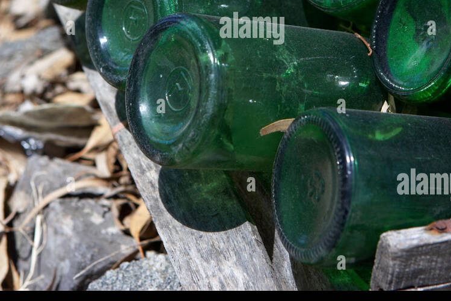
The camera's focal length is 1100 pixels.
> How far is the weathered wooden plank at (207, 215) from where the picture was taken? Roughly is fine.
24 inches
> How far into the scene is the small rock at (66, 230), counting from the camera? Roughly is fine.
28 inches
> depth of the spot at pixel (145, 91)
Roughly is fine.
22 inches
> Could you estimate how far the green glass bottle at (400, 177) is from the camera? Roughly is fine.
20 inches
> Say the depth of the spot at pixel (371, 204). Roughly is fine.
19 inches
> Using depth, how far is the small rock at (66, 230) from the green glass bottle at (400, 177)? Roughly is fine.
11 inches
